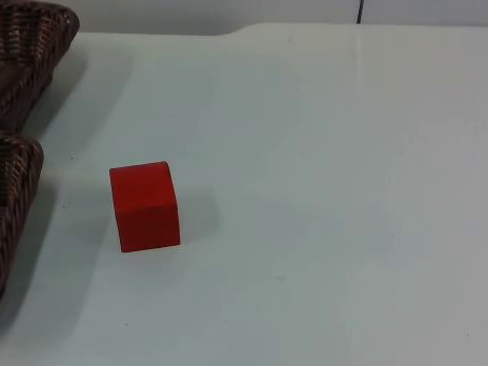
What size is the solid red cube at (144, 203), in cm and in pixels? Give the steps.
True size ≈ 6.5 cm
Opposite edges: (139, 165), (151, 248)
Apparent size = √((151 − 139)² + (248 − 165)²) = 84 px
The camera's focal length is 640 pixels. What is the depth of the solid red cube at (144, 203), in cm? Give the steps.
Distance = focal length × true size ÷ apparent size = 640 × 6.5 ÷ 84 = 49.5 cm
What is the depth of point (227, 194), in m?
0.553
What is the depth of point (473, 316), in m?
0.457
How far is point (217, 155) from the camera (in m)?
0.587
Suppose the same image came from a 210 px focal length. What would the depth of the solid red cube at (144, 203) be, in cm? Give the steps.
Distance = focal length × true size ÷ apparent size = 210 × 6.5 ÷ 84 = 16.2 cm
